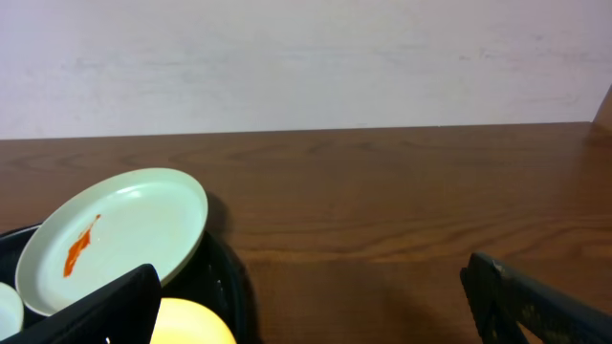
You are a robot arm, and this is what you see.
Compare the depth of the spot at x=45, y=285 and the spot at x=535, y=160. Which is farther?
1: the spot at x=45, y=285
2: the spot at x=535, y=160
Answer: 2
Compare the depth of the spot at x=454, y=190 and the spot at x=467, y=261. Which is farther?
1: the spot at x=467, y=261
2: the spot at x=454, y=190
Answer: 2
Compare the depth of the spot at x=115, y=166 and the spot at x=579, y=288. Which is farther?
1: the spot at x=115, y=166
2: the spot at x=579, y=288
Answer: 1
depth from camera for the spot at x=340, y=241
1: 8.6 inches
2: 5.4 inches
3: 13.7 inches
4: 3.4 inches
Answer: 3
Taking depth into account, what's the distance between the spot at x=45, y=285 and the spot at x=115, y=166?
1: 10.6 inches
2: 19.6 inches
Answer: 1
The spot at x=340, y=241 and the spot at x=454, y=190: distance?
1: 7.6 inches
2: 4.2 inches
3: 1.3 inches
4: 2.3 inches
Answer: 1
